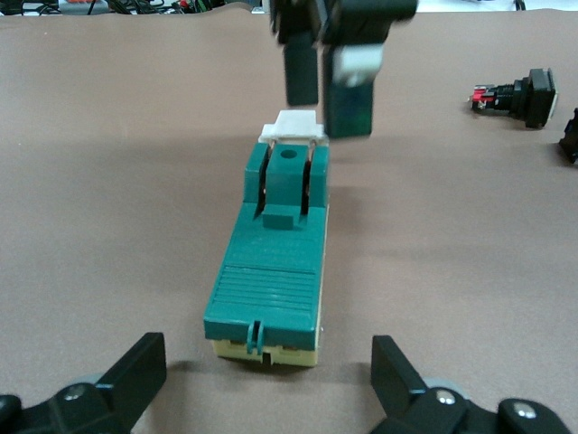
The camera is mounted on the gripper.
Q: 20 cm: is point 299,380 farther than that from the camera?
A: No
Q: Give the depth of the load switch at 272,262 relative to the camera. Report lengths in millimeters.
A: 151 mm
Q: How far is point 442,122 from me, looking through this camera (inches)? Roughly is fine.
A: 12 in
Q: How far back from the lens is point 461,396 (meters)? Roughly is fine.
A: 0.11 m
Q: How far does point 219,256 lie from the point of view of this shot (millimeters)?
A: 194 mm
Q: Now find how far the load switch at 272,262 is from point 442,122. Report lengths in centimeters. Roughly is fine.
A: 24 cm
